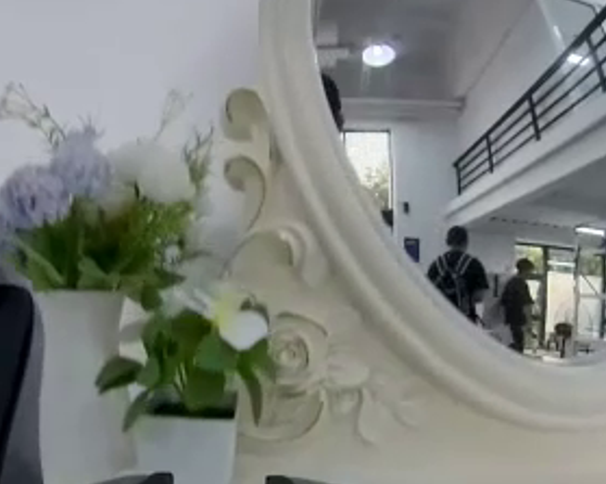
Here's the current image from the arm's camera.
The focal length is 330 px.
Is the flower vase located at (x=81, y=409) further away from the camera than pixel (x=224, y=74)? Answer: no
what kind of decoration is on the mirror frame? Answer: It has raised scrollwork with a carved rose and leaves.
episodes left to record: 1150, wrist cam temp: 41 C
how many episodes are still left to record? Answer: 1150 episodes
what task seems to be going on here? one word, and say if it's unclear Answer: Unclear
is the camera less than 10 centimeters away from pixel (x=294, y=469) Answer: no
How far into the scene is pixel (x=324, y=261), counting from the camera? Reply in plain English. Answer: The distance between the lens and pixel (x=324, y=261) is 26 centimeters.
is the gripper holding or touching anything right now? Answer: Nothing that can be seen
Please tell me the depth of the small potted plant located at (x=194, y=426) as seen from the camera. Reply in plain English. Answer: The depth of the small potted plant located at (x=194, y=426) is 16 centimeters.
